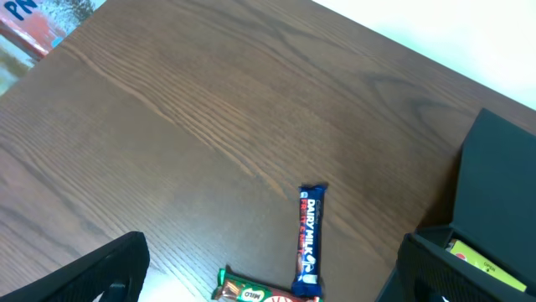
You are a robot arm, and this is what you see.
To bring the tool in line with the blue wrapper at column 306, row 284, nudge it right.
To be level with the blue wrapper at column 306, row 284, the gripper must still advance 169 millimetres.
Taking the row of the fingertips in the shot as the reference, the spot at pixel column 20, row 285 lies below it.
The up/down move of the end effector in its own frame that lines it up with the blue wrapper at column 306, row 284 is 239 millimetres down.
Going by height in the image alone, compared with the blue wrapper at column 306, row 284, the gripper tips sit higher.
